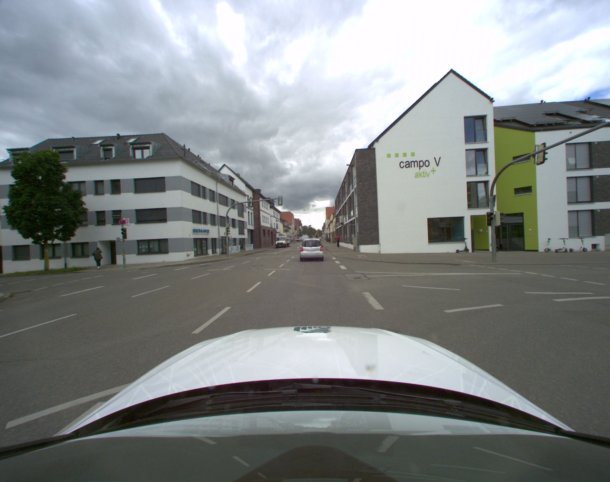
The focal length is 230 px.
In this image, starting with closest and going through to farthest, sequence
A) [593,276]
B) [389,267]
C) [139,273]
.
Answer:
[593,276] < [389,267] < [139,273]

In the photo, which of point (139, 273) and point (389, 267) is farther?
point (139, 273)

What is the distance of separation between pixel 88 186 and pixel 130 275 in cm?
1481

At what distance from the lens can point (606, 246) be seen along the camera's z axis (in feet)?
64.7

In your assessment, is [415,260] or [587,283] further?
[415,260]

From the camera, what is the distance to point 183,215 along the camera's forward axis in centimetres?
2073

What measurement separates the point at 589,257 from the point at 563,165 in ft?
33.5

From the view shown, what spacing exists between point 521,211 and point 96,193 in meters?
38.9

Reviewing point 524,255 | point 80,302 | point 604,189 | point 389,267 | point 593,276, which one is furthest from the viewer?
point 604,189

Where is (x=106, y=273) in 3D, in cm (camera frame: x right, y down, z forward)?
(-1328, 216, 1498)

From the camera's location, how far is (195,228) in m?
22.5

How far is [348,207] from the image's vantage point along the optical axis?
28426 millimetres

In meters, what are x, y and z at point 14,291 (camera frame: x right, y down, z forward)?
(-13.25, 2.27, 10.26)

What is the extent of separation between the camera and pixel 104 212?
67.9ft

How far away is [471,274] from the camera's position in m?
8.60

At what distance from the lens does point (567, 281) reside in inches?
281

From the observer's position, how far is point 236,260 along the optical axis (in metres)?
19.5

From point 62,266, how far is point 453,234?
36727 mm

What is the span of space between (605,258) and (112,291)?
25.2 meters

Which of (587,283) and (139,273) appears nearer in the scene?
(587,283)

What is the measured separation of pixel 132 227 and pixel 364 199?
21.2 meters

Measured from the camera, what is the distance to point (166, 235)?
20.5 metres

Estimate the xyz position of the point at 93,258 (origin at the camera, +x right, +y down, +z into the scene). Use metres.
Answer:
(-19.55, 1.69, 20.67)
